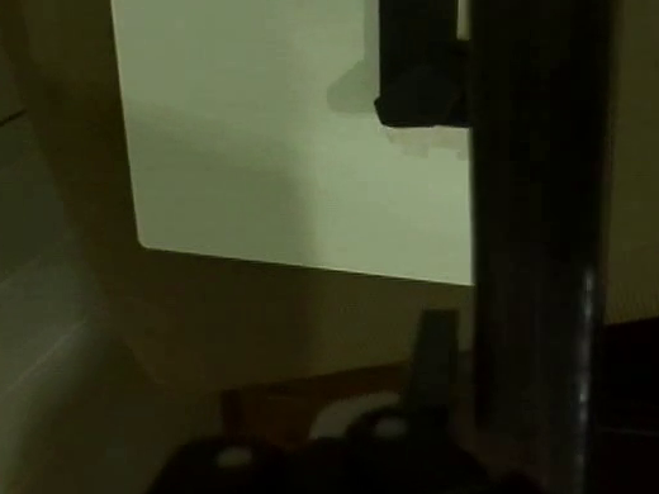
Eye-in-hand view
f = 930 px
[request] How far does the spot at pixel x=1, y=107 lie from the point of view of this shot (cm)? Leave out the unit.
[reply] 73.9
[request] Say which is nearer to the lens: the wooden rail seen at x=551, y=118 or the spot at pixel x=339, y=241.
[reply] wooden rail seen at x=551, y=118
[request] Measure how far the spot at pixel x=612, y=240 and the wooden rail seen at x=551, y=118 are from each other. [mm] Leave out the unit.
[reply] 327
